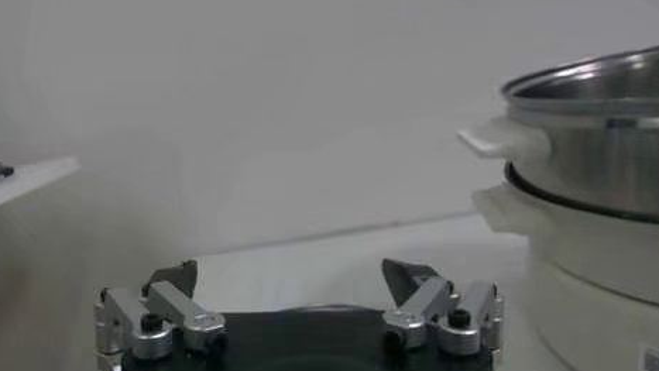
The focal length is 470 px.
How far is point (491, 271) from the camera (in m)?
0.53
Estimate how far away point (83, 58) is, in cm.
73.2
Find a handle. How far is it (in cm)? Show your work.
Location: (503, 137)
Opposite edges: (459, 133), (550, 145)
Size in the image = √((550 - 459)² + (145 - 133)²) = 92 px
Actual size ≈ 7.2 cm
Depth = focal length × actual size / size in the image = 470 × 7.2 / 92 = 36.8 cm
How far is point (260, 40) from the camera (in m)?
0.69
